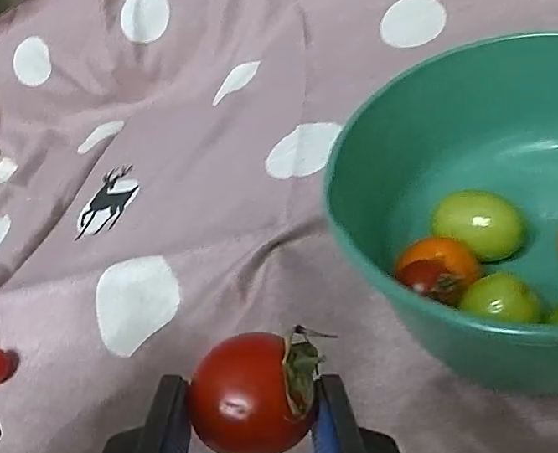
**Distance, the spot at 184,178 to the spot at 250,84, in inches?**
5.5 inches

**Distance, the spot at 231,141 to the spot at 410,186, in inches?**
8.4 inches

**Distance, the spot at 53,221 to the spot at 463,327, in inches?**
17.1 inches

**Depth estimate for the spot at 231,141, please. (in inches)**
18.2 inches

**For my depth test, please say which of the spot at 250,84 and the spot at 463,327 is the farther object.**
the spot at 250,84

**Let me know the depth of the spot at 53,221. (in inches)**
18.9 inches

